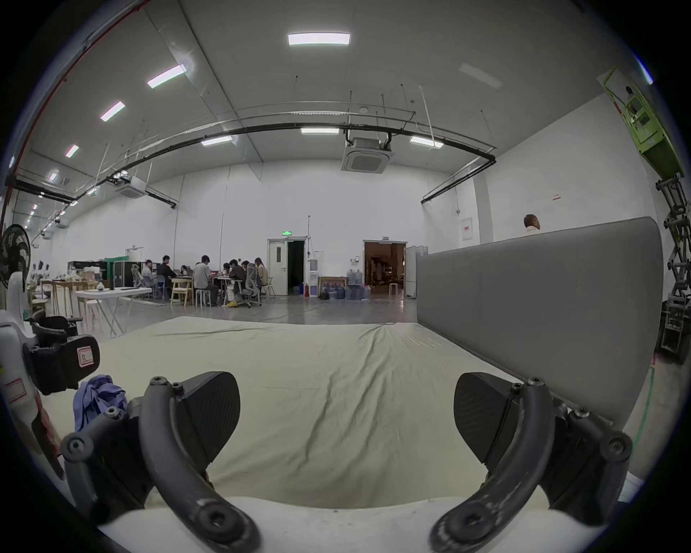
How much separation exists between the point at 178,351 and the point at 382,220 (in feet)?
24.818

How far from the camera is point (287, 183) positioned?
7093 millimetres

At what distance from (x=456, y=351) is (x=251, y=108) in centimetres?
649.4

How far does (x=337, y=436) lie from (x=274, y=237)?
7.412m

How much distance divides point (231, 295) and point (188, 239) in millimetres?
4573

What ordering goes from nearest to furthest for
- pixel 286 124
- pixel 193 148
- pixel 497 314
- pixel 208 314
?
pixel 497 314
pixel 286 124
pixel 208 314
pixel 193 148

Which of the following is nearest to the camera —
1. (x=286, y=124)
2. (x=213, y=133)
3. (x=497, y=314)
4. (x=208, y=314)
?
(x=497, y=314)

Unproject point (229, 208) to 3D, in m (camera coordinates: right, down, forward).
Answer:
(-4.494, -2.623, 6.834)

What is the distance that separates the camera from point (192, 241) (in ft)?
21.771

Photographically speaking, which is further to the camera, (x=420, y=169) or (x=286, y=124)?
(x=420, y=169)

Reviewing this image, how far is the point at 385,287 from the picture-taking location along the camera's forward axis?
8461mm

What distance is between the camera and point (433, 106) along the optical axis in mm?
3817

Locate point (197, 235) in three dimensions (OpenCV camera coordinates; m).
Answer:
(-5.879, -1.649, 6.667)

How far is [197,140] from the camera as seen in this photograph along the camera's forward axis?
2.972 meters

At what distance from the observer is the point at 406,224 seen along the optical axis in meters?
7.617

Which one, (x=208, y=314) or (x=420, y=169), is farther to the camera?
(x=420, y=169)

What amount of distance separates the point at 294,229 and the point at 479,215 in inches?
275.80

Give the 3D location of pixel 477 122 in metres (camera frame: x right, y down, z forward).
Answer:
(3.854, -4.497, 3.975)

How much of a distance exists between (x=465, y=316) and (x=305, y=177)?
7.749 metres

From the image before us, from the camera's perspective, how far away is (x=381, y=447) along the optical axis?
336 mm

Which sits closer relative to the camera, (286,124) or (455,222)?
(286,124)

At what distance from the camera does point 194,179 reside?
6593 mm

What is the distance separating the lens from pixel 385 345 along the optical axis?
1.004 m
